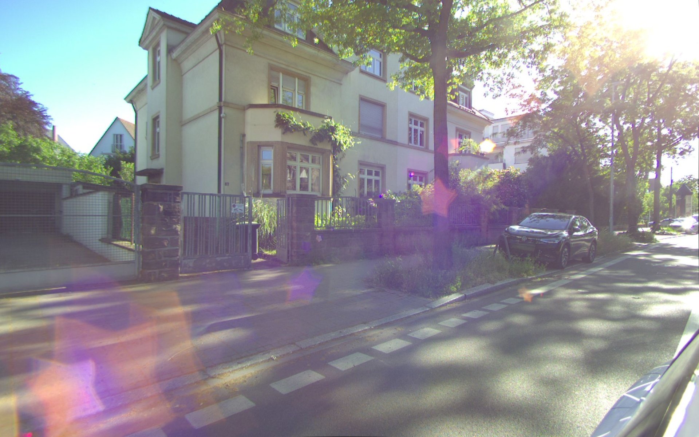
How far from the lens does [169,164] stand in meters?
15.9

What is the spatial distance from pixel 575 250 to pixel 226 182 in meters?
11.9

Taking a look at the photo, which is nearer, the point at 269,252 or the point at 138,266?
the point at 138,266

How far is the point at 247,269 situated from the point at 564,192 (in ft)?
83.6

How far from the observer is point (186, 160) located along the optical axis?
15815 mm

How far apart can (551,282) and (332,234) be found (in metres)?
5.46

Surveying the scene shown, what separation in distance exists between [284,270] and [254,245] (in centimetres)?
255

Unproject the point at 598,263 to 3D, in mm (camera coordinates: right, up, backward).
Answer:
(8303, -1545, -11815)

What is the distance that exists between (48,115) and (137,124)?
1097 inches

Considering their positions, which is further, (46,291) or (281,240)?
(281,240)

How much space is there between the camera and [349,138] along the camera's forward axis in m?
16.6

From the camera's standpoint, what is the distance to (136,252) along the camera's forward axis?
6.82 metres

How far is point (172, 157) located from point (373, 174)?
31.5 feet

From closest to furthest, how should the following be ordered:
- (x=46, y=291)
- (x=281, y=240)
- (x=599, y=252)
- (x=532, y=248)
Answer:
(x=46, y=291), (x=281, y=240), (x=532, y=248), (x=599, y=252)

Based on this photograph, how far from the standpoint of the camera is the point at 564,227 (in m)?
11.2

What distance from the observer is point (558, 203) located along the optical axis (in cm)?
2615

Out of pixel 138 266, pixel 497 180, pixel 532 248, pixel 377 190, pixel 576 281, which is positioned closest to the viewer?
pixel 138 266

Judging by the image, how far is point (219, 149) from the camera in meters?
13.1

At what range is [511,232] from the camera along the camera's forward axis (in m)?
11.4

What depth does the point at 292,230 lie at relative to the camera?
368 inches

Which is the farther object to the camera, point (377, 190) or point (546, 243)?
point (377, 190)

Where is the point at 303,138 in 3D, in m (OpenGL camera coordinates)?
(-1.62, 2.82, -13.96)

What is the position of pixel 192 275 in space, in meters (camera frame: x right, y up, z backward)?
(-3.19, -1.22, -7.57)
